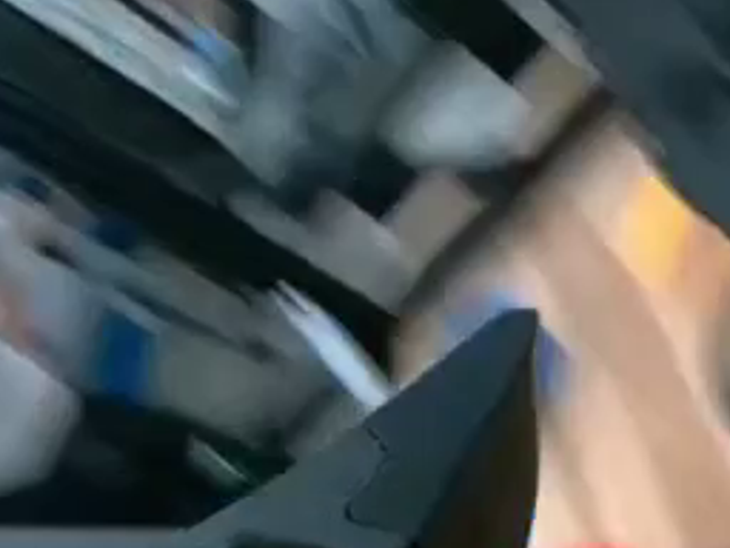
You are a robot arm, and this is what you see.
1. The surface at 155,229 closer than the surface at 486,78? Return JSON.
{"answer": true}
2. The surface at 129,303 — depth? I need it in millimetres. No need to be exact. Return JSON.
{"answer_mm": 3641}
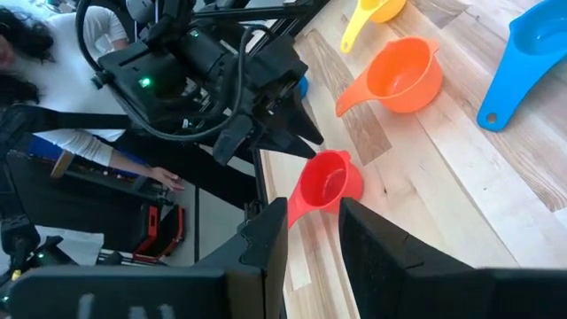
3. The surface at 246,287 closer than the surface at 151,89? Return JSON.
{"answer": true}
4. The surface at 48,182 — depth? I need it in millimetres. No need to be exact. Return JSON.
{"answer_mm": 2140}
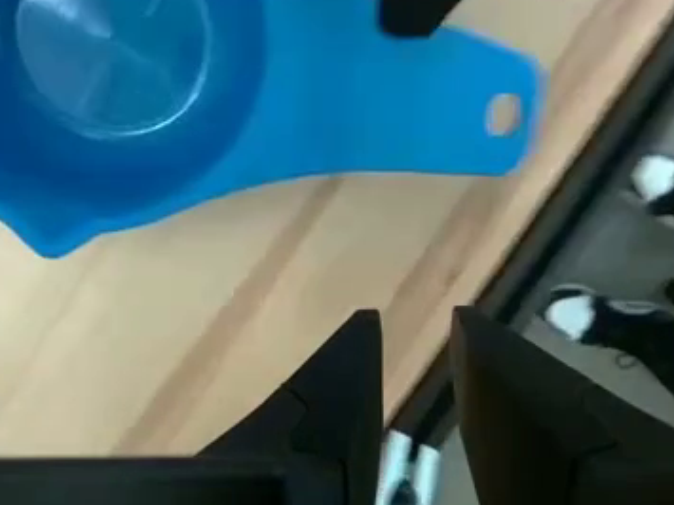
5. The surface at 202,86 — depth? I need it in millimetres. No need to be exact. Return JSON.
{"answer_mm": 158}
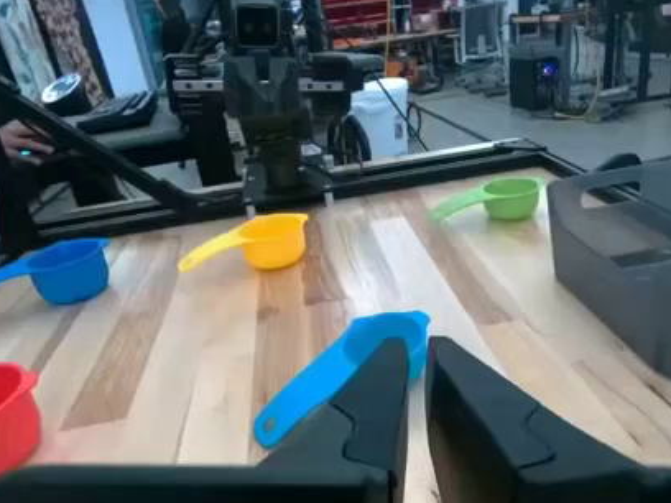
6. The surface at 505,5 — depth? I need it in millimetres. No need to be exact. Return JSON.
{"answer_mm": 4667}
